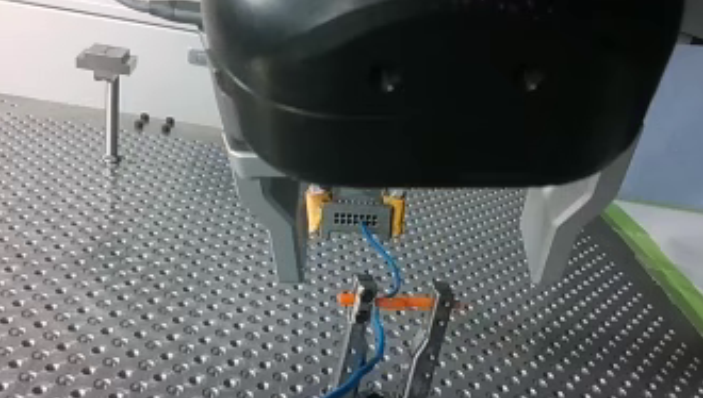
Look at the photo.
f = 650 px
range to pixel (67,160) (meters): 0.646
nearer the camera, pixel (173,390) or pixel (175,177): pixel (173,390)
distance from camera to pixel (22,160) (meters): 0.627
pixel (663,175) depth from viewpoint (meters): 0.988
